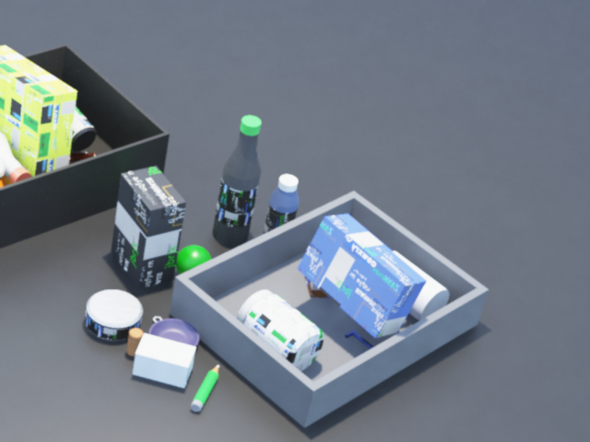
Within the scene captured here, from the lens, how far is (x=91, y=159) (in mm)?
2647

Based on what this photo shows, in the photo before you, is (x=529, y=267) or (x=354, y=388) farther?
(x=529, y=267)

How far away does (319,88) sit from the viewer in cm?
314.4

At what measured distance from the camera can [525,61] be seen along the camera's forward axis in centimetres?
335.3

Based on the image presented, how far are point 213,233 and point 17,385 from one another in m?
0.484

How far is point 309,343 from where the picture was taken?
247.6 centimetres

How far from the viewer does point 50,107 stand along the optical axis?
2.627 meters

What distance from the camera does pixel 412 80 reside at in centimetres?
322.3

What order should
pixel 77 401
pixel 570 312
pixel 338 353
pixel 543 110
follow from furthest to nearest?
pixel 543 110, pixel 570 312, pixel 338 353, pixel 77 401

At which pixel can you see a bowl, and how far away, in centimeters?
(175, 331), 253.5 centimeters

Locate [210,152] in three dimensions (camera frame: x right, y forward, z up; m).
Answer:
(-0.148, 2.923, 0.121)

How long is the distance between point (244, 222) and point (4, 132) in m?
0.420

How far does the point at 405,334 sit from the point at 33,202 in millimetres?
620

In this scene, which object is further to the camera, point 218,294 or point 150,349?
point 218,294

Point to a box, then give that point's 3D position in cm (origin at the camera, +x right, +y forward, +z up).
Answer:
(164, 360), at (-19.0, 242.3, -20.4)

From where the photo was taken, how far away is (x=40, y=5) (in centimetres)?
320.8

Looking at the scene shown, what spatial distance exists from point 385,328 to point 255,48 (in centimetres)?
88.9

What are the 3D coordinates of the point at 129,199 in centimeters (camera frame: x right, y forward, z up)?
(-25.5, 256.2, 3.3)

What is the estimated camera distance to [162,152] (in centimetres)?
275.5
